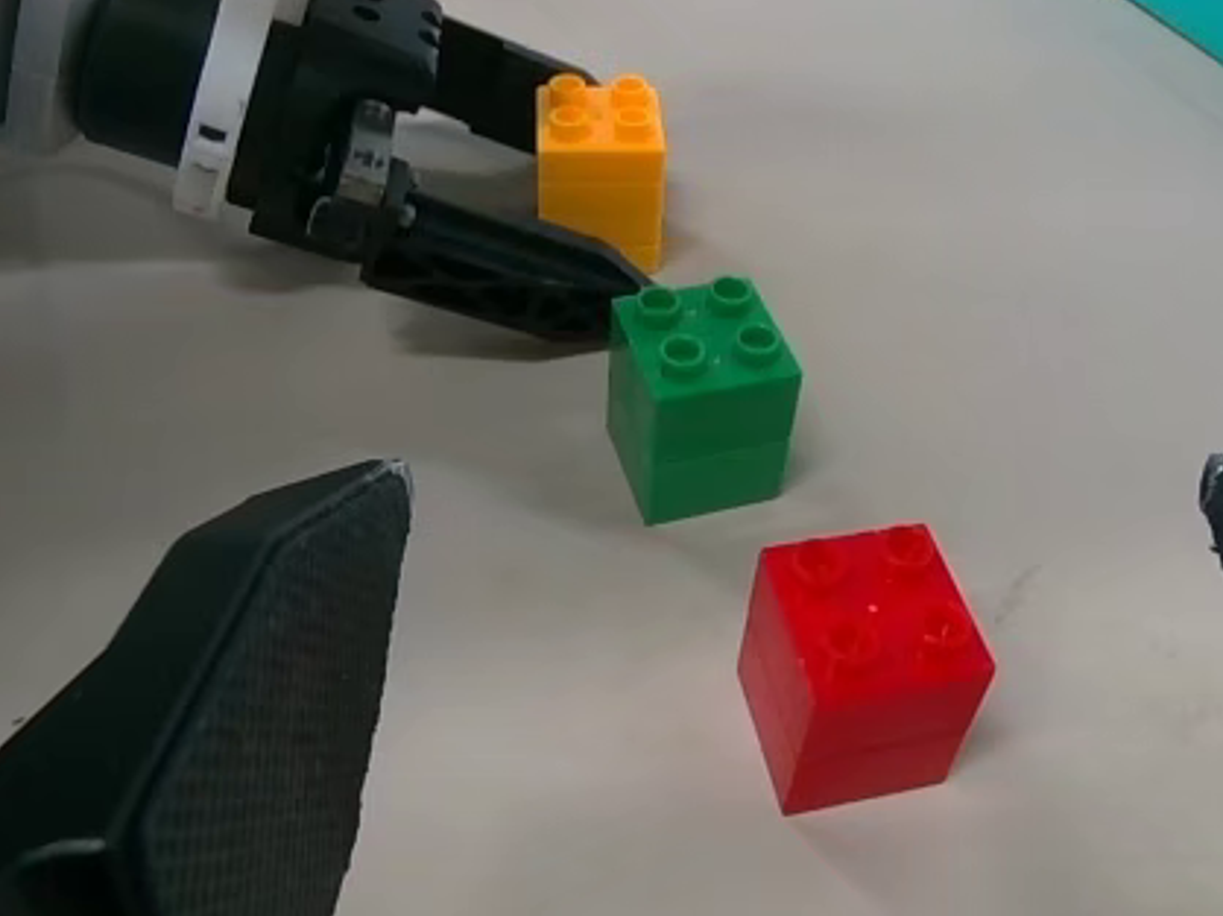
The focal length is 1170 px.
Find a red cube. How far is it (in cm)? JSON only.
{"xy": [867, 657], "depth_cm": 17.4}
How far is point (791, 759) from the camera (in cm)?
18.4
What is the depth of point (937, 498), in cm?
25.1
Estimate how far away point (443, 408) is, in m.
0.256
